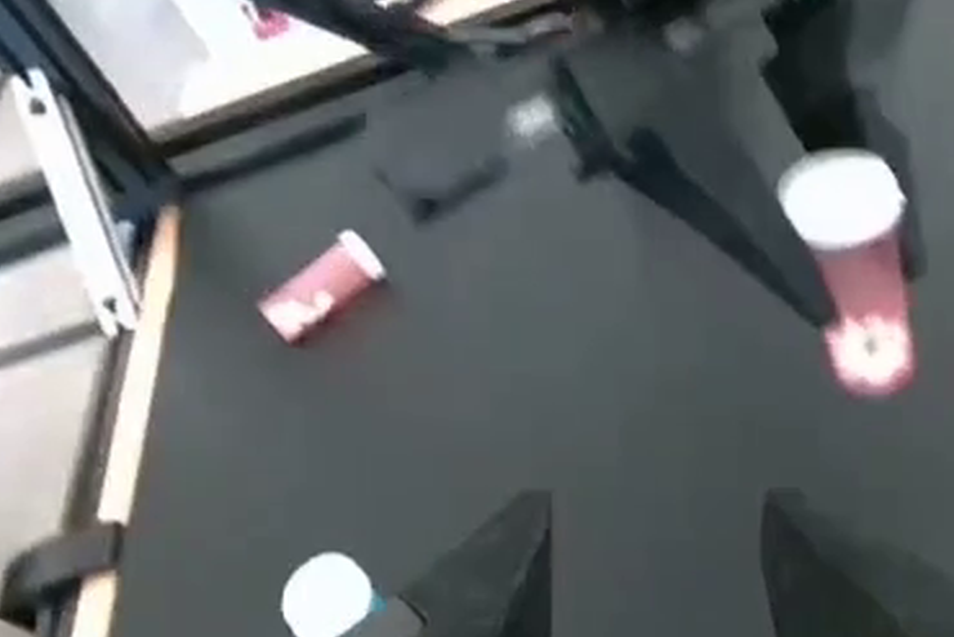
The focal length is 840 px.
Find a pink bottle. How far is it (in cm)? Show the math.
Location: (862, 274)
Endpoints: (827, 151), (901, 385)
Size in pixels = √((901 - 827)² + (385 - 151)²) = 245 px
Physical size ≈ 6.5 cm
Depth = focal length × physical size / size in pixels = 840 × 6.5 / 245 = 22.3 cm
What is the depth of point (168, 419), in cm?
42.3
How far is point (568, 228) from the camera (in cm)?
43.9
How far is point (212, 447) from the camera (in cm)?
40.2
